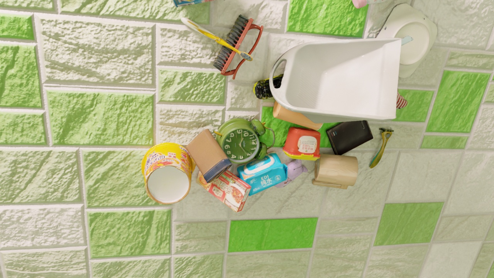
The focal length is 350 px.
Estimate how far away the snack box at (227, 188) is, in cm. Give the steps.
Opposite edges: (199, 171), (244, 203)
Actual span across the line of sight ≈ 14.5 cm
Span in pixels = sqrt((244 - 199)^2 + (203 - 171)^2) = 55 px
Depth = focal length * actual span / span in pixels = 350 * 14.5 / 55 = 92.3 cm
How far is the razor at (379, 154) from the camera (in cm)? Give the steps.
Opposite edges: (386, 128), (369, 167)
Actual span across the line of sight ≈ 12.5 cm
Span in pixels = sqrt((386 - 369)^2 + (167 - 128)^2) = 43 px
Depth = focal length * actual span / span in pixels = 350 * 12.5 / 43 = 101.7 cm
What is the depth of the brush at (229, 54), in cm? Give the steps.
Opposite edges: (252, 19), (221, 74)
Actual span across the line of sight ≈ 14.9 cm
Span in pixels = sqrt((252 - 221)^2 + (74 - 19)^2) = 63 px
Depth = focal length * actual span / span in pixels = 350 * 14.9 / 63 = 82.8 cm
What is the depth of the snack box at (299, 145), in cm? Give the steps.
Opposite edges: (283, 147), (319, 146)
Actual span across the line of sight ≈ 10.0 cm
Span in pixels = sqrt((319 - 283)^2 + (147 - 146)^2) = 36 px
Depth = focal length * actual span / span in pixels = 350 * 10.0 / 36 = 97.2 cm
